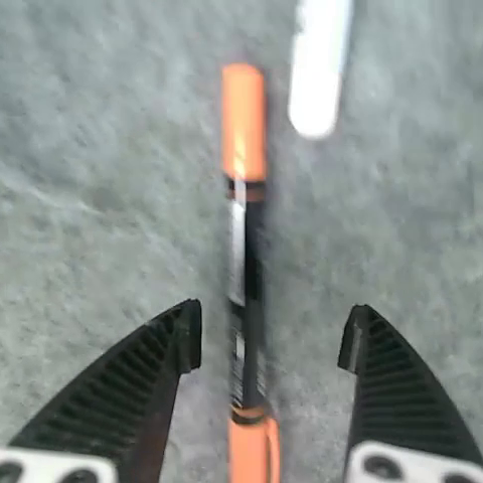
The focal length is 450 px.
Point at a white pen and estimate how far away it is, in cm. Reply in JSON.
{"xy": [319, 60], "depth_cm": 12.3}
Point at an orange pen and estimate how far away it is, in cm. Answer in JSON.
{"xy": [240, 201], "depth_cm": 12.5}
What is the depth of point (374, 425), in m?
0.08
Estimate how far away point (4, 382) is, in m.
0.14
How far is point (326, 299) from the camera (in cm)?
14.1
